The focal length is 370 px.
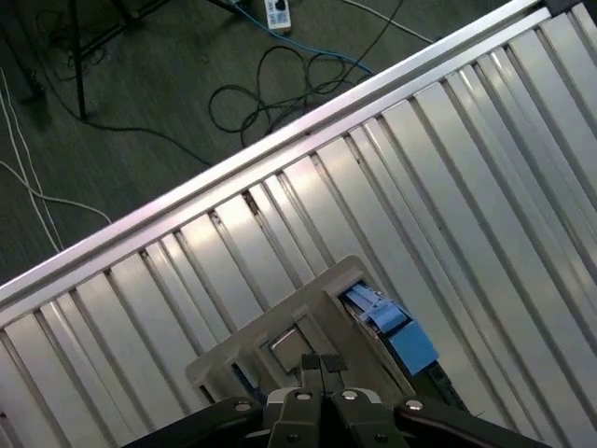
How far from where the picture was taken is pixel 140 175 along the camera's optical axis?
1204 millimetres

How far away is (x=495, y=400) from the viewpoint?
383 mm

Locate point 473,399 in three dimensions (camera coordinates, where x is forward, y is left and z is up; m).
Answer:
(0.380, -0.184, -0.178)

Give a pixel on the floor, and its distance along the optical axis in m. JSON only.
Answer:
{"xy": [270, 85], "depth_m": 1.229}

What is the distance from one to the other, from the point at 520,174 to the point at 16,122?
1435 mm

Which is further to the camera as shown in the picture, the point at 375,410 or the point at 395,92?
the point at 395,92

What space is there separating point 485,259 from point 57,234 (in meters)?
1.264

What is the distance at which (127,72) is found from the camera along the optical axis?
47.70 inches

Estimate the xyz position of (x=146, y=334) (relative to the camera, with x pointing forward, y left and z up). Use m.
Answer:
(0.373, 0.151, -0.108)

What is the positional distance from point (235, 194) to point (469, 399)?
322mm

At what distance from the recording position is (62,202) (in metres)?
1.194

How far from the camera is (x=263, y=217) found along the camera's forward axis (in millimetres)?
386

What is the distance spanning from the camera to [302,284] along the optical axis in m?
0.378

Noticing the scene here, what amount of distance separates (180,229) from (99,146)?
1018mm

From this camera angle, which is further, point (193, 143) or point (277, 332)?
point (193, 143)

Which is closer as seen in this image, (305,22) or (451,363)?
(451,363)

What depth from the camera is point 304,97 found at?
1233 millimetres

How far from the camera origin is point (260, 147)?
1.243 ft
